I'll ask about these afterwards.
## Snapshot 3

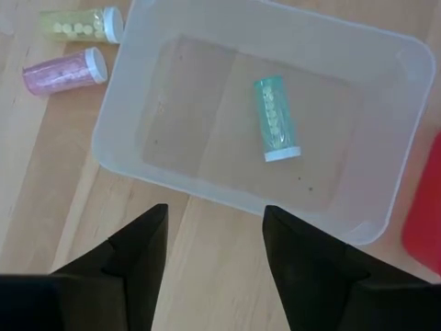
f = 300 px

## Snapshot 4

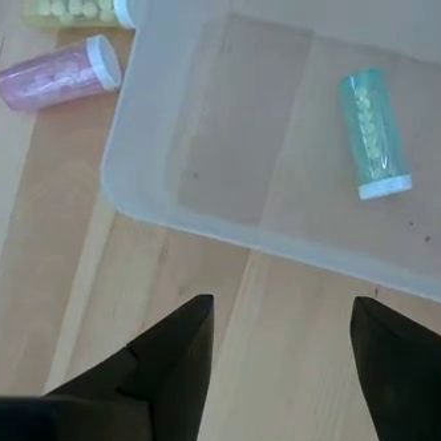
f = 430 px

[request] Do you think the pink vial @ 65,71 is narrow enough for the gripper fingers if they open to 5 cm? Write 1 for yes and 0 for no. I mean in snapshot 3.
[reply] 1
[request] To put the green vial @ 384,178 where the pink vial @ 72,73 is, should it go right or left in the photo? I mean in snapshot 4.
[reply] Left.
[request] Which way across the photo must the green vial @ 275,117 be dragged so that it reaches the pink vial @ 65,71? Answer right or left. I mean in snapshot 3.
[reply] Left.
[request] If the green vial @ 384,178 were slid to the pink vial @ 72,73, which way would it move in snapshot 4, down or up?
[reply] Up.
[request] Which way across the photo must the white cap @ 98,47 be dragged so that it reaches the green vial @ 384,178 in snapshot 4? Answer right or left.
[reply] Right.
